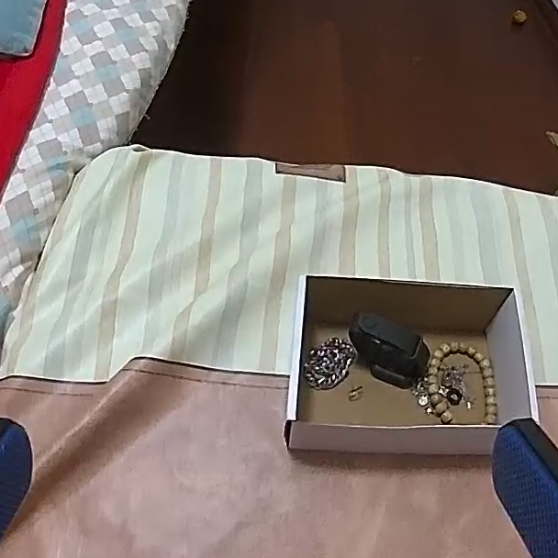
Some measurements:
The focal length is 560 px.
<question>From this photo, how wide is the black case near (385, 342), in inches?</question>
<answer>2.7 in</answer>
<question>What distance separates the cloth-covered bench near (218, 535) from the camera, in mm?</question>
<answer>382 mm</answer>
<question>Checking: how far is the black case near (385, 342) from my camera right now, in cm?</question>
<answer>42.1 cm</answer>
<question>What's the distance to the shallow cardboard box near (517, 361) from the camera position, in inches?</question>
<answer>15.7 in</answer>
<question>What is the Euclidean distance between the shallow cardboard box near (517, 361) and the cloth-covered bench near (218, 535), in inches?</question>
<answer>10.3 in</answer>
